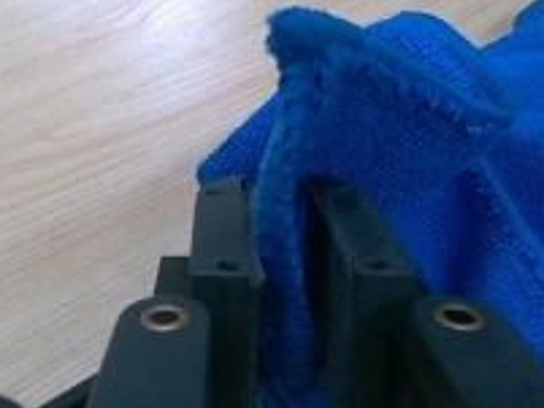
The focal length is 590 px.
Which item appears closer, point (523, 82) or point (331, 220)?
point (331, 220)

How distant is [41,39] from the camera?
9.37 inches

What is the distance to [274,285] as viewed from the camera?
0.302ft

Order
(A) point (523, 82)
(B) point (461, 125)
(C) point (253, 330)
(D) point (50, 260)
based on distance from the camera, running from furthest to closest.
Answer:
(A) point (523, 82), (D) point (50, 260), (B) point (461, 125), (C) point (253, 330)

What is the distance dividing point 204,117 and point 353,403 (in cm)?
15.4

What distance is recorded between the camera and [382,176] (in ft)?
0.394

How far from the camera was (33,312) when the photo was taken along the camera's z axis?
0.542 ft

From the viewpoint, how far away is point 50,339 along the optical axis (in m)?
0.161

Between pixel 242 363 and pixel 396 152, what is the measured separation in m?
0.053

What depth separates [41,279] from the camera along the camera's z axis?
172mm

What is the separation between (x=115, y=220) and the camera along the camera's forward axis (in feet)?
0.613

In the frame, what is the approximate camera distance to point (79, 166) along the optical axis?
19.9 cm

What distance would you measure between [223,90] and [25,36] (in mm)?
90

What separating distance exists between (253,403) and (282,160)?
0.123 ft

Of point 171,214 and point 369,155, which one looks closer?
point 369,155

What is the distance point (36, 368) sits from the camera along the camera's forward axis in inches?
6.12

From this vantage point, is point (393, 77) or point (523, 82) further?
point (523, 82)

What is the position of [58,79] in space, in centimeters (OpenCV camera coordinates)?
(-8.4, -4.9, 22.4)

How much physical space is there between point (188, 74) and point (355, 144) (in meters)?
0.140

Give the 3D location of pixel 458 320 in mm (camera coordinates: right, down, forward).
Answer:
(22, 14, 73)

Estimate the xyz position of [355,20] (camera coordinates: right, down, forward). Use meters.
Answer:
(0.036, -0.081, 0.260)

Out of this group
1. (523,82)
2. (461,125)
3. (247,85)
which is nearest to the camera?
(461,125)

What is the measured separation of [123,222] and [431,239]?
94 millimetres
